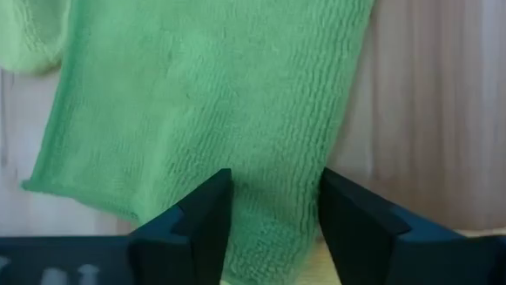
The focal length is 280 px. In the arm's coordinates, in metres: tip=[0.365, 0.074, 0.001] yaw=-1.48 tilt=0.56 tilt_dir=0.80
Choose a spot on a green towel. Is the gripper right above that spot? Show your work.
Green towel: pixel (16, 1)
Going straight down, the gripper lands at: (270, 180)
Offset right in the image: about -0.153 m
Offset up in the image: about 0.099 m
Image right, in the arm's axes = (cos(yaw), sin(yaw)) = (cos(-1.48), sin(-1.48)) = (0.091, -0.996)
Image up, in the arm's axes = (-sin(yaw), cos(yaw)) = (0.996, 0.091)
Move = offset right * image right + offset up * image up = -0.153 * (0.091, -0.996) + 0.099 * (0.996, 0.091) = (0.085, 0.161) m
Goal = tip + move = (0.365, 0.074) + (0.085, 0.161) = (0.450, 0.235) m
Length of the move = sqrt(0.085^2 + 0.161^2) = 0.182 m
Lined up (within 0.02 m)? 0.182 >= 0.02, so no
